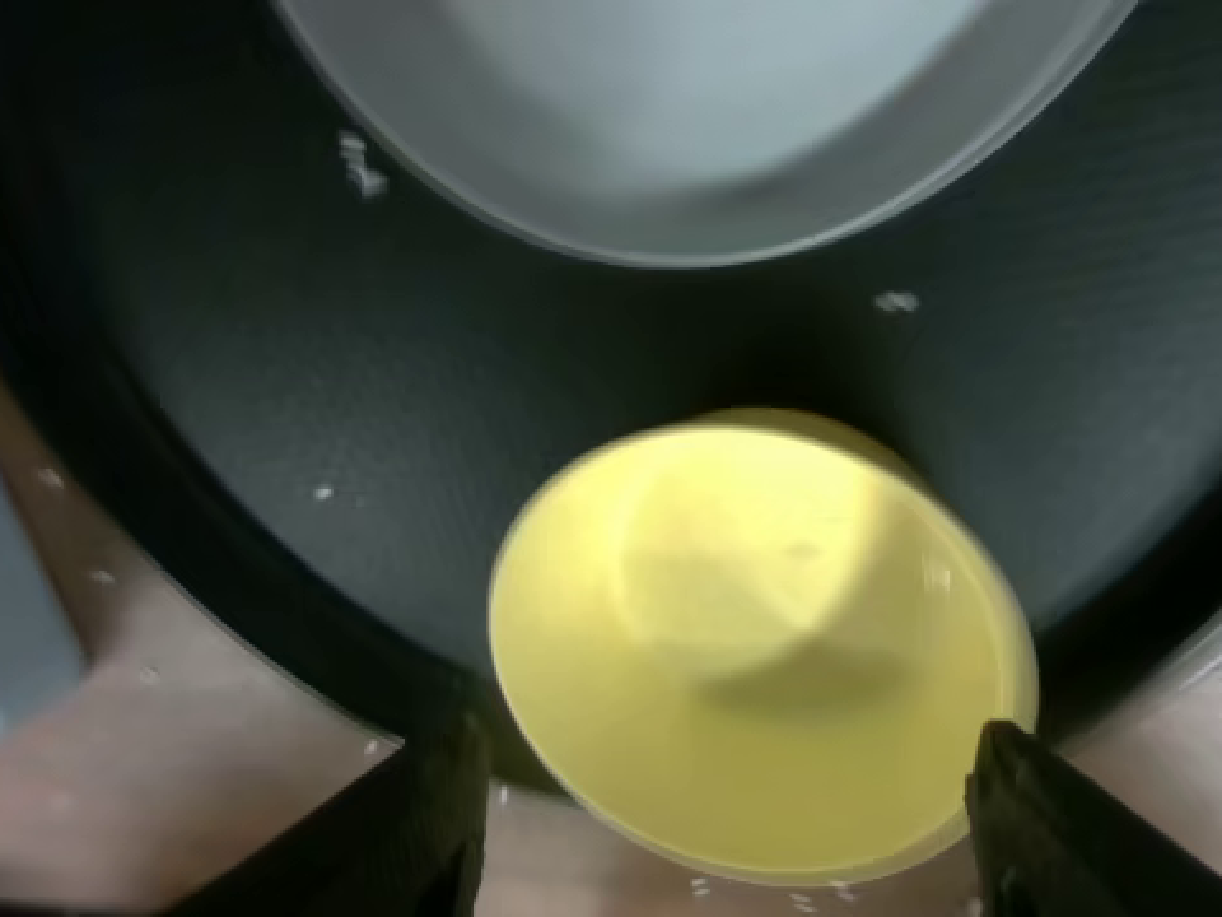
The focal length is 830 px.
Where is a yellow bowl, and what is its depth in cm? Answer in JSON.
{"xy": [757, 625], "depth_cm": 22.9}
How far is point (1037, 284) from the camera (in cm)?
18.3
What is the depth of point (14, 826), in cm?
37.2
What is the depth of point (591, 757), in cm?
21.3
